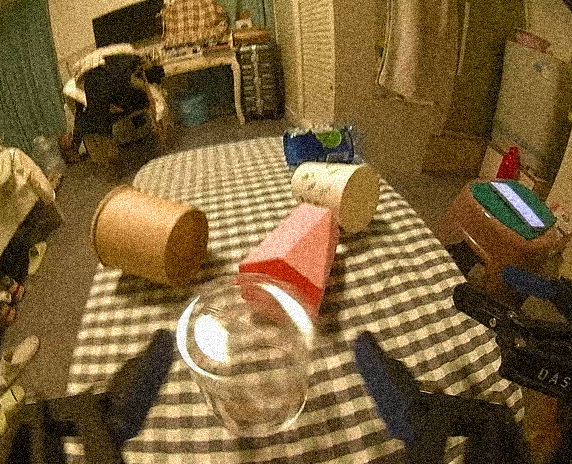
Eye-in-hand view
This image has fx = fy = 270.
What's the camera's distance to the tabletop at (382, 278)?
That's 0.229 meters.

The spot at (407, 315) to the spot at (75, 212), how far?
Approximately 1.763 meters.

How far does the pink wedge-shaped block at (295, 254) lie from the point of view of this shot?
I'd say 0.173 meters.

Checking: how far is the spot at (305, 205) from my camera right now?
Maybe 0.242 meters.

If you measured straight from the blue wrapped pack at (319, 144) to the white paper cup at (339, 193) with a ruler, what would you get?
Around 0.141 meters.

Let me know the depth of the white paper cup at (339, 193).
Approximately 0.238 meters.

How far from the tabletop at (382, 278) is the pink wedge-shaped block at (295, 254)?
Around 0.103 meters.

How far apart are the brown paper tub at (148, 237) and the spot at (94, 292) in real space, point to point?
Estimated: 0.112 meters.

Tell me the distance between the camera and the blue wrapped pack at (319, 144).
Looks like 0.350 meters.

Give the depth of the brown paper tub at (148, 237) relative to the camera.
0.188 meters, roughly.

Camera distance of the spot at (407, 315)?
Depth: 0.198 meters.

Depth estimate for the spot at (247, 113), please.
I'd estimate 2.124 meters.

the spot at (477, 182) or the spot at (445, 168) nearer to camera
It's the spot at (477, 182).

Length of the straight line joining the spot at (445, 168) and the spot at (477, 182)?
It comes to 1.232 meters.

